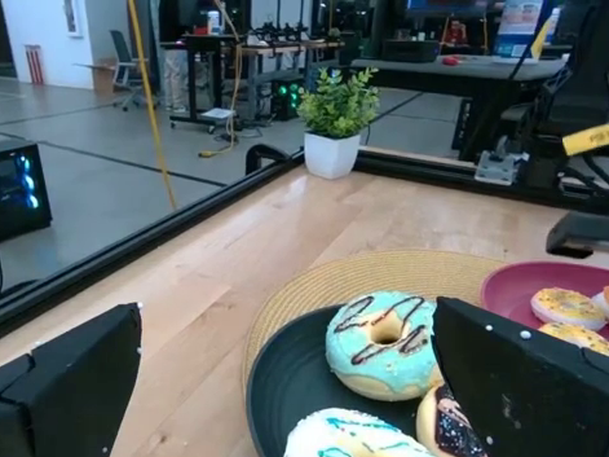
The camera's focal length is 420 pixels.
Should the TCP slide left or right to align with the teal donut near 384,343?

right

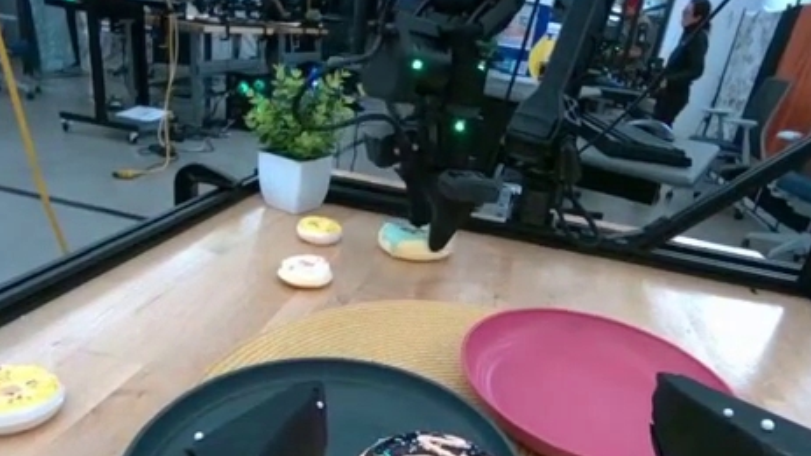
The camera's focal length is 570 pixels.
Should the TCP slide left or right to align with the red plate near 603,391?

right

